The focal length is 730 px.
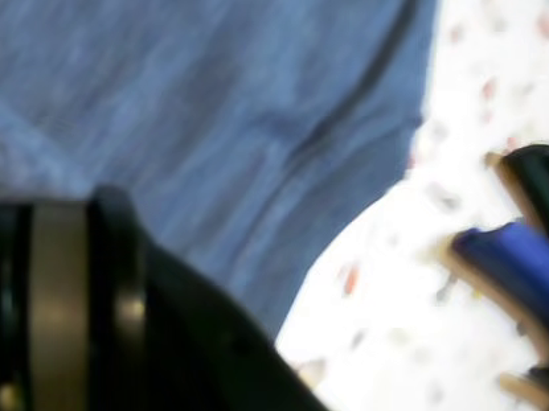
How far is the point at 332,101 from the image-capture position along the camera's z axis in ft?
0.887

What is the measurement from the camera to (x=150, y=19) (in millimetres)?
223

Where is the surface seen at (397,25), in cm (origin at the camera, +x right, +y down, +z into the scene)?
(4.2, -6.7, 29.8)

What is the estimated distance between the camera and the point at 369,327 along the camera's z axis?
0.267 m

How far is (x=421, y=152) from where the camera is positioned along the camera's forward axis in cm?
29.9

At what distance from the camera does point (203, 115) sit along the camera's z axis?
0.231 meters

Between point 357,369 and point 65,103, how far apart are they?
135 millimetres

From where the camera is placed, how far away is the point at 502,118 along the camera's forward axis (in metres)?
0.336

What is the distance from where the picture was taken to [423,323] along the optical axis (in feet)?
0.938

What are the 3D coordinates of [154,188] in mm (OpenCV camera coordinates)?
(-36, -5, 212)

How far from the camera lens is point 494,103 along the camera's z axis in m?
0.335

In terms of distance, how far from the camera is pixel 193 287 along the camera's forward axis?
0.298ft

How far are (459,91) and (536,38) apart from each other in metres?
0.065

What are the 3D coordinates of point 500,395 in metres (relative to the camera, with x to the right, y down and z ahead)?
(0.083, 0.074, 0.308)

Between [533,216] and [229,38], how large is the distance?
16.2cm
